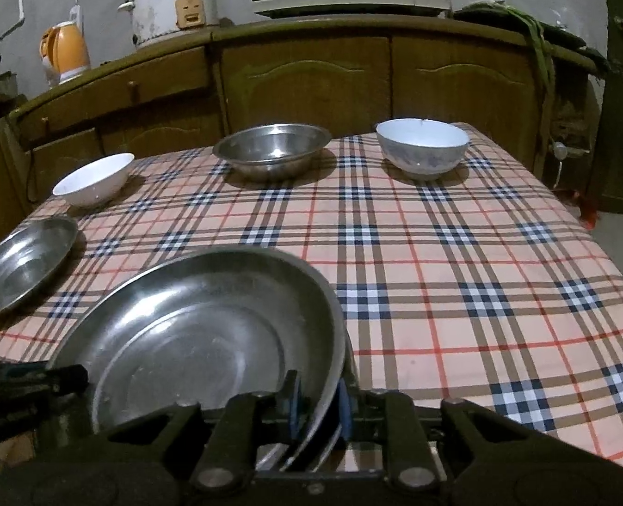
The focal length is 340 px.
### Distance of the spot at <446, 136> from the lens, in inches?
Maybe 18.1 in.

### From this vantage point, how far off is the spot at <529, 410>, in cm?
The camera is 16.7 cm from the spot at <529, 410>.

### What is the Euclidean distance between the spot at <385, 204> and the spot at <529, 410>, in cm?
approx 28.2 cm

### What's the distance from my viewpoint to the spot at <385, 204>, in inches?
Depth: 15.7 in.

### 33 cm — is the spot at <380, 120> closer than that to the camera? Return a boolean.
false

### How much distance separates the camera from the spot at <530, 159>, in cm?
About 71.7 cm from the camera.

